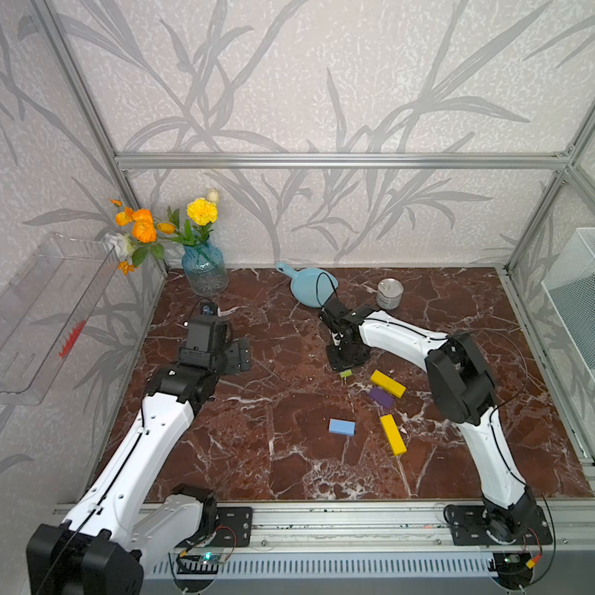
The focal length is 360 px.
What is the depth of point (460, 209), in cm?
111.3
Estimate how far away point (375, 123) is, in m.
0.914
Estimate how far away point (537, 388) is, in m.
0.954
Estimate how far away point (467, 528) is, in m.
0.745
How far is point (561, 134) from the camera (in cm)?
93.2
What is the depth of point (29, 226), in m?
0.712
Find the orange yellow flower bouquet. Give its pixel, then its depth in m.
(148, 236), 0.809 m
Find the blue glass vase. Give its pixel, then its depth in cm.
(205, 267), 107.4 cm
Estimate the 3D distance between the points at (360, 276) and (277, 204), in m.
0.354
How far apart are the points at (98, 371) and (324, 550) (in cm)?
68.4
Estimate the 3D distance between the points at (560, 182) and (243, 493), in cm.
112.1
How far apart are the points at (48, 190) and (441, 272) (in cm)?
108.6
